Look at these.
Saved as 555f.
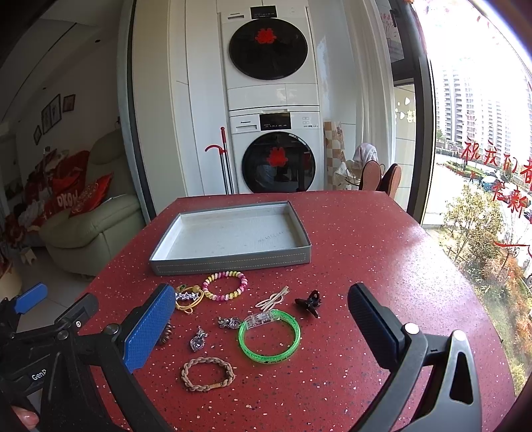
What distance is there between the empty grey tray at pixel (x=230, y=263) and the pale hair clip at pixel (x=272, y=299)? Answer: About 9.8 cm
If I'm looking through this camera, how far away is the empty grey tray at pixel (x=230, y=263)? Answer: About 33.4 cm
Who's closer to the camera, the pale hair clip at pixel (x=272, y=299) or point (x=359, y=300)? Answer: Point (x=359, y=300)
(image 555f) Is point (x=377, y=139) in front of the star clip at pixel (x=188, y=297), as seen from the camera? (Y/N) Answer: N
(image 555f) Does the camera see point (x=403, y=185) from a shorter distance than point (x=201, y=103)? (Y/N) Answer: N
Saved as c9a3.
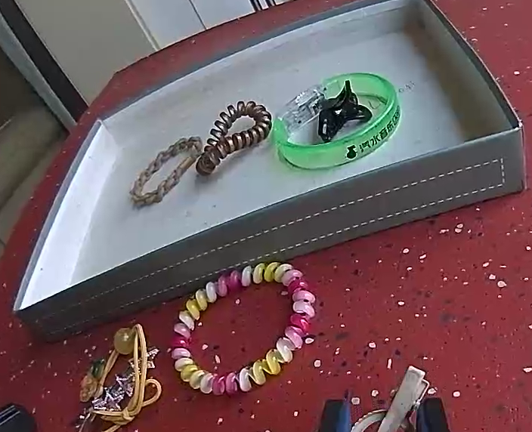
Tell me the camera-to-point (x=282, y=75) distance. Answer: About 35.3 cm
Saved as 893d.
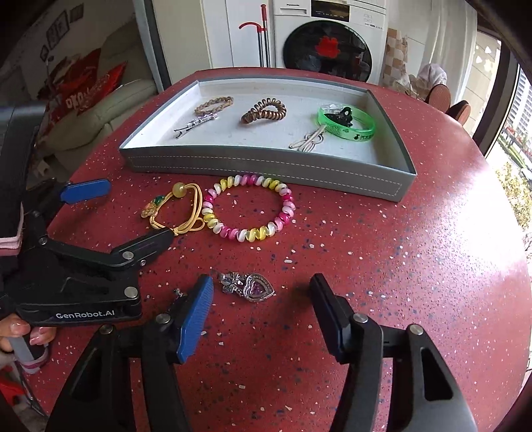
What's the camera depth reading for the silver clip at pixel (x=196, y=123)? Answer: About 23.1 cm
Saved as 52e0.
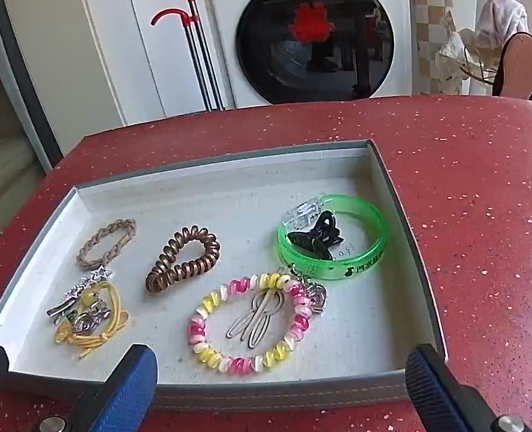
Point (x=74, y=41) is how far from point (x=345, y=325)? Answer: About 99.5 cm
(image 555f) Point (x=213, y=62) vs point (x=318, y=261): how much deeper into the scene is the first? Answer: About 65.3 cm
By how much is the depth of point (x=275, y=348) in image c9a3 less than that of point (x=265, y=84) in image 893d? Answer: 7.8 cm
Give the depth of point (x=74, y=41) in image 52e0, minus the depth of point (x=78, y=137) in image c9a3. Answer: 30.4 cm
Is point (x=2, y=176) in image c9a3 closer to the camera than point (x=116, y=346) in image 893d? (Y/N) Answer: N
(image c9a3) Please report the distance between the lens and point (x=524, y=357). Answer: About 13.8 cm
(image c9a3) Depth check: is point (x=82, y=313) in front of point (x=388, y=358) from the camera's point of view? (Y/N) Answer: N
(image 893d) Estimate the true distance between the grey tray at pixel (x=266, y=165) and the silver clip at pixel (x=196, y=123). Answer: About 14.2 cm
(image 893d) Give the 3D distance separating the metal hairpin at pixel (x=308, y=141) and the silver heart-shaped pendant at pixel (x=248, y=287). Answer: About 15.6 cm
